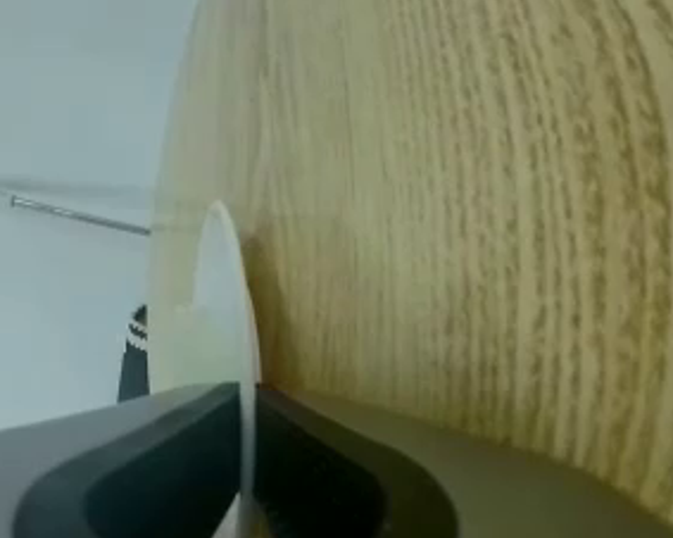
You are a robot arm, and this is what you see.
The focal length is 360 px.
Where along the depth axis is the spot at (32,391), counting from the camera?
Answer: about 95.5 cm
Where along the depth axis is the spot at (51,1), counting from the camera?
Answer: about 45.4 cm
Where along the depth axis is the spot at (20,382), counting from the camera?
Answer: about 91.3 cm
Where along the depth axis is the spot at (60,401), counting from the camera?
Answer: about 103.0 cm
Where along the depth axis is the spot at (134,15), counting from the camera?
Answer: about 55.7 cm
